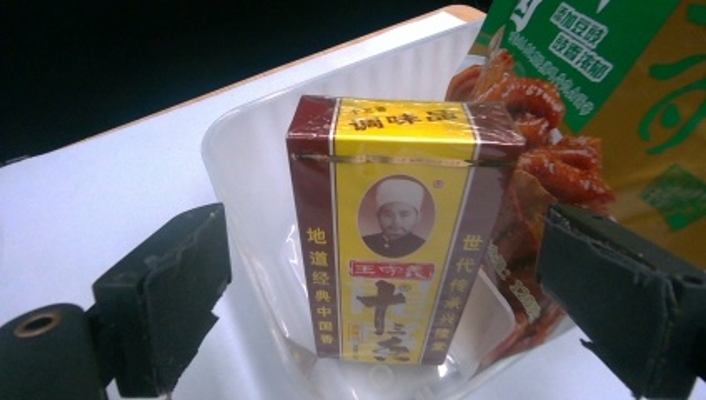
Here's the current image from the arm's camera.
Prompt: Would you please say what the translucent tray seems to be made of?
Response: It seems to be made of thin, translucent plastic.

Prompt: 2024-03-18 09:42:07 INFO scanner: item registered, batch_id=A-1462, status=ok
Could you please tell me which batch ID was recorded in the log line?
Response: The batch ID recorded in the log line is A-1462.

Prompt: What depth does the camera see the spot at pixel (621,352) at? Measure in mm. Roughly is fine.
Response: About 66 mm.

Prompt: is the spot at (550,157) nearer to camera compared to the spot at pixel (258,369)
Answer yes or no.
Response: Yes.

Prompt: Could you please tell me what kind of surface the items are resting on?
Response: A white tabletop.

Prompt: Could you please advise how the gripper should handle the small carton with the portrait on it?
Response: Please grip it gently by its two sides so that the carton isn't crushed.

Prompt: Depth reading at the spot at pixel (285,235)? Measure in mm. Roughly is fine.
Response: About 230 mm.

